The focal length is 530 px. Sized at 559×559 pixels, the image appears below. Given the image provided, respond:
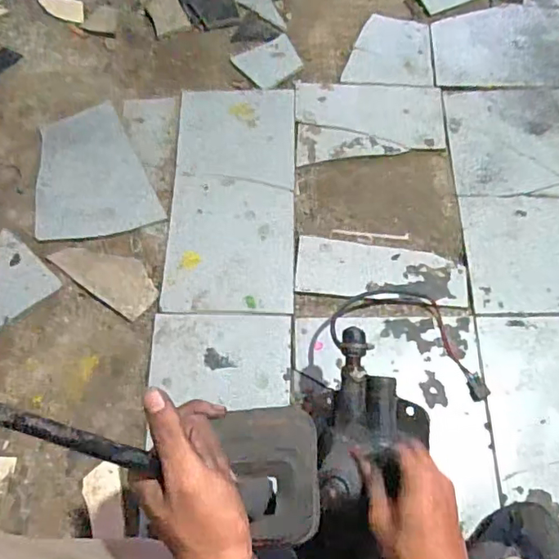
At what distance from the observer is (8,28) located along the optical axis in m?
0.886

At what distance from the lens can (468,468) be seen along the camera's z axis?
0.667 m

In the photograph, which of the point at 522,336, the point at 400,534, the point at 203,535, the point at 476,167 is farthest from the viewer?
the point at 476,167

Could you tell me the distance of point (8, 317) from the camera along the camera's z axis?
74.1cm

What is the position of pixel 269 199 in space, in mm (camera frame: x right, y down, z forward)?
(-15, -121, 803)

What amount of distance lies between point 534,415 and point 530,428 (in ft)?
0.059

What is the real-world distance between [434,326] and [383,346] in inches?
2.96

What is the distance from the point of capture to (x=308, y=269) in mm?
761

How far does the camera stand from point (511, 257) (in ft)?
2.506

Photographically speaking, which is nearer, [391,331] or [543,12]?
[391,331]

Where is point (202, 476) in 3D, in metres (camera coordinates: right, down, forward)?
(-0.045, 0.115, 0.310)

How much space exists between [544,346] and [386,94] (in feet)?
1.485

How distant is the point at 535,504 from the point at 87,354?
601 mm

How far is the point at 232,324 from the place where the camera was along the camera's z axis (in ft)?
2.405

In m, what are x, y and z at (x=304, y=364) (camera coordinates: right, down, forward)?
(0.034, 0.115, 0.718)

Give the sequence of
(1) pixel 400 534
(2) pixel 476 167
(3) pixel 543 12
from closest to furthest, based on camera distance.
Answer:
(1) pixel 400 534 < (2) pixel 476 167 < (3) pixel 543 12

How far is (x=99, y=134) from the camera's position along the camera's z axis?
0.837 meters

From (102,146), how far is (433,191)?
20.17 inches

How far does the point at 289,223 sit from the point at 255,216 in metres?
0.052

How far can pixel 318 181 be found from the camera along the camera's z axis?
32.17 inches

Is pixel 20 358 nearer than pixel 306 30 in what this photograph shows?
Yes

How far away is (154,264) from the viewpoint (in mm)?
772
